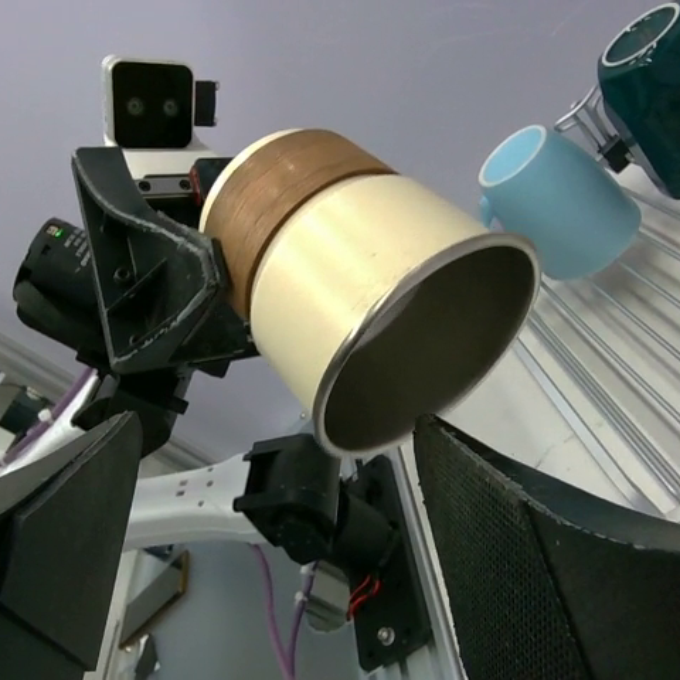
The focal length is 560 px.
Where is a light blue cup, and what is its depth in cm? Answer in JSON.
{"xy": [548, 194], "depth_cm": 39.1}
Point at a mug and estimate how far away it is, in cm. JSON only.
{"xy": [383, 303], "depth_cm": 12.7}
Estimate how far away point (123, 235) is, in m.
0.24
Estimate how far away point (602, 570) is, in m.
0.06
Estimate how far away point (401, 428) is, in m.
0.17
